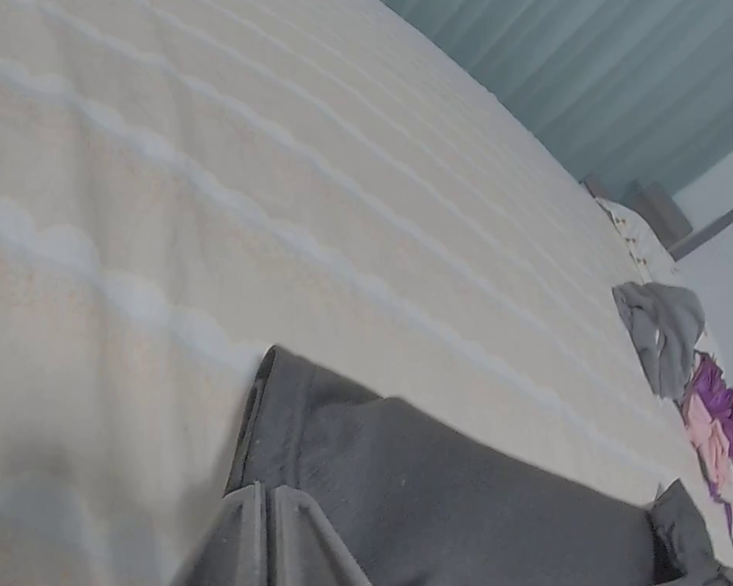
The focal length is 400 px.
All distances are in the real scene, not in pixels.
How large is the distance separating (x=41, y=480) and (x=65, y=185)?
4.30 inches

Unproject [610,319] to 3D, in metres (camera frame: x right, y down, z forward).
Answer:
(0.373, 0.039, 0.589)

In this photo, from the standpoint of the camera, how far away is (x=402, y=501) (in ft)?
0.51

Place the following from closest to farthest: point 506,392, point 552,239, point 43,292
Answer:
point 43,292 < point 506,392 < point 552,239

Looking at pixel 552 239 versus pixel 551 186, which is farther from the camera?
pixel 551 186

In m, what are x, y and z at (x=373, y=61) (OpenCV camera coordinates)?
(0.019, -0.301, 0.491)

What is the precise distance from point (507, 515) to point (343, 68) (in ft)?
1.36

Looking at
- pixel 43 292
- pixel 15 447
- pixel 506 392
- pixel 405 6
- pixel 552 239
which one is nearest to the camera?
pixel 15 447

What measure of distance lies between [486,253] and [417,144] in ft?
0.43

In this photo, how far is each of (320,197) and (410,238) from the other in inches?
2.98

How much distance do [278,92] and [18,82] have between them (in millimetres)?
180

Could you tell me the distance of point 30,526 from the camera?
72 millimetres

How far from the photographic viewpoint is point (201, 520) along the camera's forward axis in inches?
4.15

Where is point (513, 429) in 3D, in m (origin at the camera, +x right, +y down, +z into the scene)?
(0.094, 0.084, 0.248)

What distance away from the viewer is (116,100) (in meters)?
0.17

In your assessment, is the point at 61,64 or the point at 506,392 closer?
the point at 61,64

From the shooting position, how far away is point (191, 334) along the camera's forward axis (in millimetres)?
135

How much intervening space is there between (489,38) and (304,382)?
1577 millimetres

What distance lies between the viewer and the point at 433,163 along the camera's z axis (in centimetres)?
39.8

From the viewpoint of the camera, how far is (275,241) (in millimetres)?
190

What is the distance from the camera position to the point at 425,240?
296mm

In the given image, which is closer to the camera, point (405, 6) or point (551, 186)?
point (551, 186)

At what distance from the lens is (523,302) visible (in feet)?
1.19
